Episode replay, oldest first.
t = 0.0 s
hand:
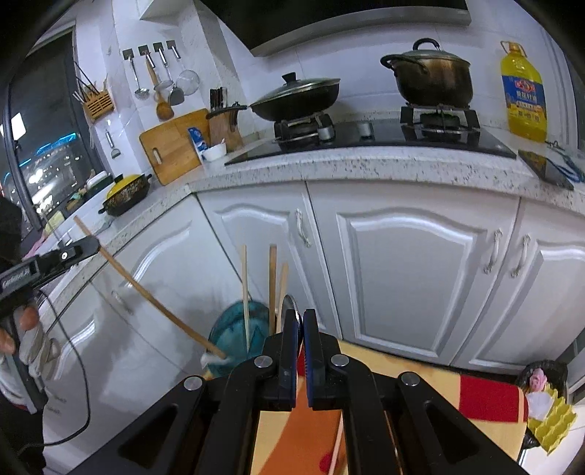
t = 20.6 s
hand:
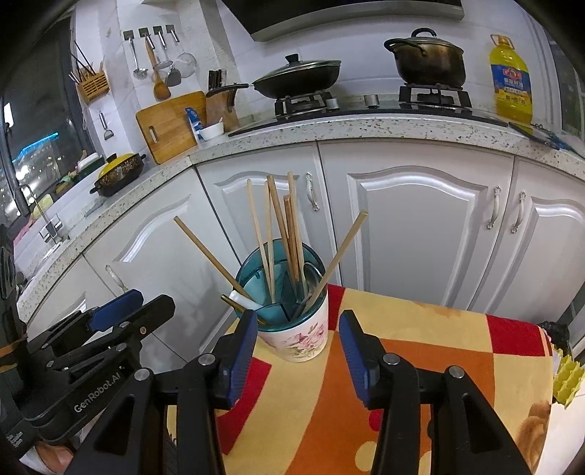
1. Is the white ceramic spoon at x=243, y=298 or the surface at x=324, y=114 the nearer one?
the white ceramic spoon at x=243, y=298
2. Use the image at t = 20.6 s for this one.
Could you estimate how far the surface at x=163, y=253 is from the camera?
~639 millimeters
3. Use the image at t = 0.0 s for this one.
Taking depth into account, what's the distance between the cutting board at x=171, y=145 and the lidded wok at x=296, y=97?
~641 millimeters
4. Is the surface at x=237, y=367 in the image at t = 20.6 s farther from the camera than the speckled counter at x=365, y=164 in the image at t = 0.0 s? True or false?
false
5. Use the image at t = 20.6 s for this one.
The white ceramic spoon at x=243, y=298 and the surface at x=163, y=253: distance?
~517 millimeters
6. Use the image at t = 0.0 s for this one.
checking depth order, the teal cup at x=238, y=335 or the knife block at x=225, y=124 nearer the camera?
the teal cup
